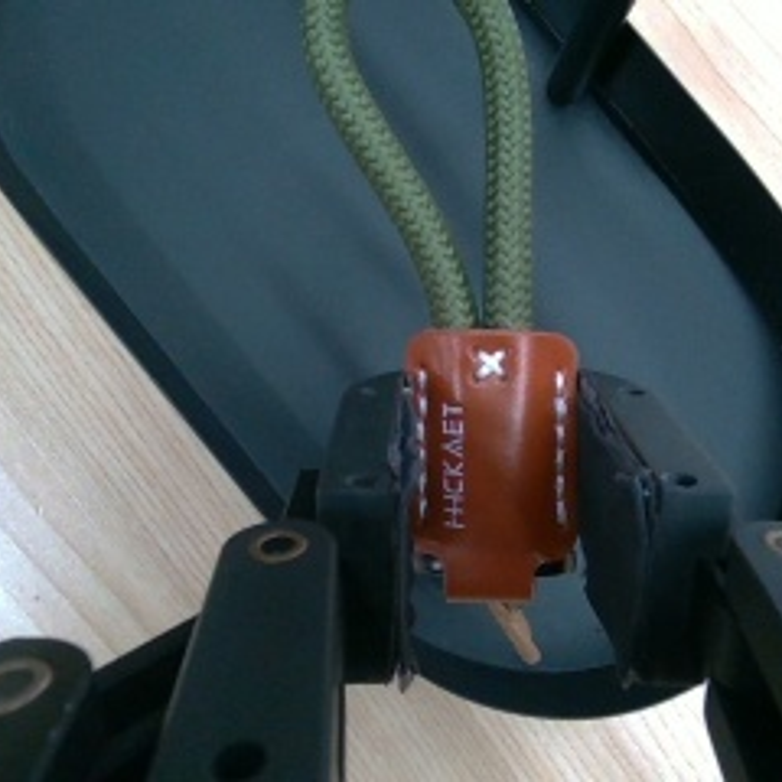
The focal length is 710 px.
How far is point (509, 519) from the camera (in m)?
0.095
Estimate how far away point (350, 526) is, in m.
0.075
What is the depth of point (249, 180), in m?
0.207
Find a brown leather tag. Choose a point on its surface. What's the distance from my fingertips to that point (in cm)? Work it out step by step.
Where the fingertips would meet: pixel (488, 431), depth ≈ 11.2 cm
Brown leather tag: pixel (493, 379), depth ≈ 9.4 cm
Ahead = object depth − fingertip depth = 9.4 − 11.2 = -1.8 cm
Right of the fingertips ≈ -0.1 cm
Down from the fingertips ≈ -0.8 cm
Distance = √(ahead² + right² + down²) = √((-1.8)² + (-0.1)² + (-0.8)²) = 2.0 cm
